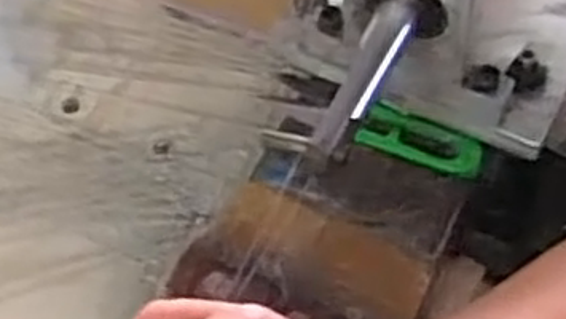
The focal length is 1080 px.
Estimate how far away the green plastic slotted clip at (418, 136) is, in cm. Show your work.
Edges: (362, 121), (482, 167)
True size ~ 6.4 cm
Size in the image = sqrt((482 - 362)**2 + (167 - 121)**2) = 129 px
Distance = focal length * true size / size in the image = 1080 * 6.4 / 129 = 53.6 cm
